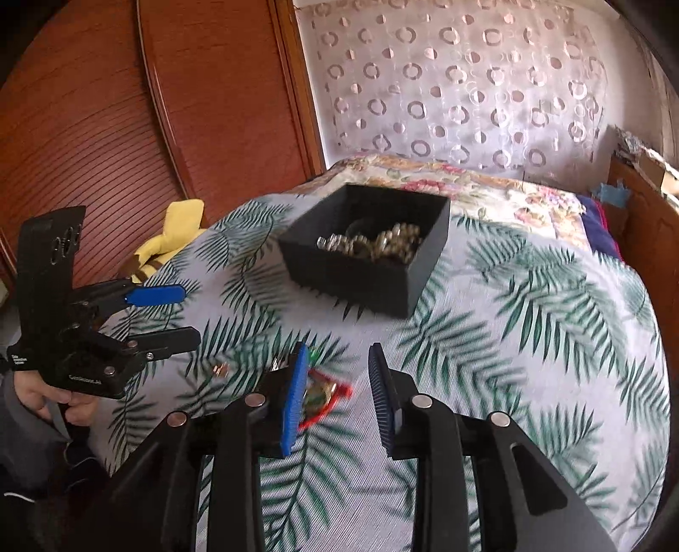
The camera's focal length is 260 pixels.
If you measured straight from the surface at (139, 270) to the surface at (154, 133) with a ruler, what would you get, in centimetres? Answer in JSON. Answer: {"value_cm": 52.0}
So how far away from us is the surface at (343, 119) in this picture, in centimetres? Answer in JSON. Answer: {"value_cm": 192.5}
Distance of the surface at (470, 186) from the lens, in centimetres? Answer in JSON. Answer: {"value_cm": 102.8}
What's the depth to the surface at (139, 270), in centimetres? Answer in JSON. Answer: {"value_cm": 50.8}
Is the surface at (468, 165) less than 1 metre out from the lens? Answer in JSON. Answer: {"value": false}
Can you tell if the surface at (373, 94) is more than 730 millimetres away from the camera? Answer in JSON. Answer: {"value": true}
